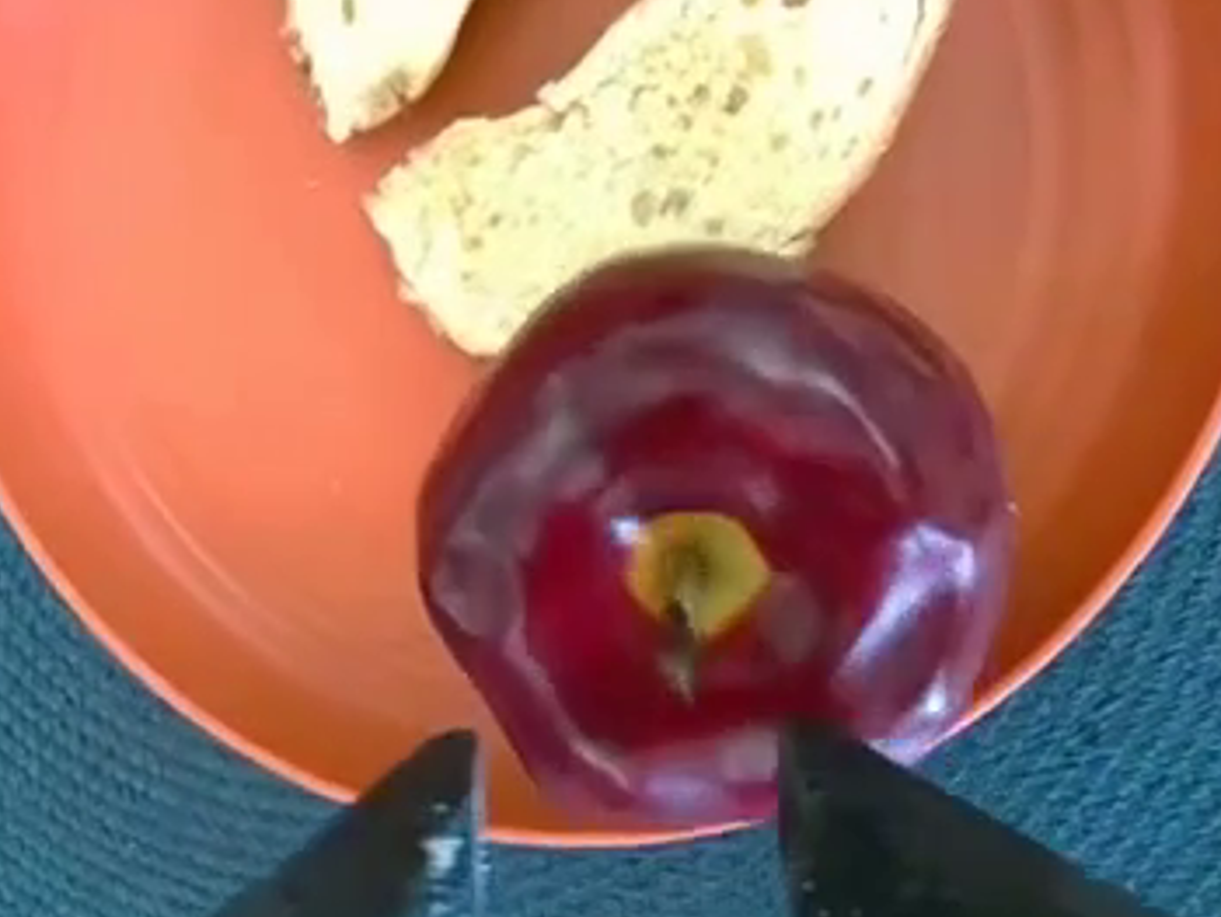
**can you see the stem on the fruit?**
yes, it's visible

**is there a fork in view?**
no, there's no fork

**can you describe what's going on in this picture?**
a shiny dark red apple, or something that looks like one, is in an orange dish along with two pale pieces of bread. the dish is on a teal textured surface. two dark gripper fingers reach in from the bottom, close to the apple.

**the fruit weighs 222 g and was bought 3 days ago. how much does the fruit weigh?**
the fruit weighs 222 g.

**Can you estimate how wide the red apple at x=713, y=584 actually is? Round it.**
6 cm

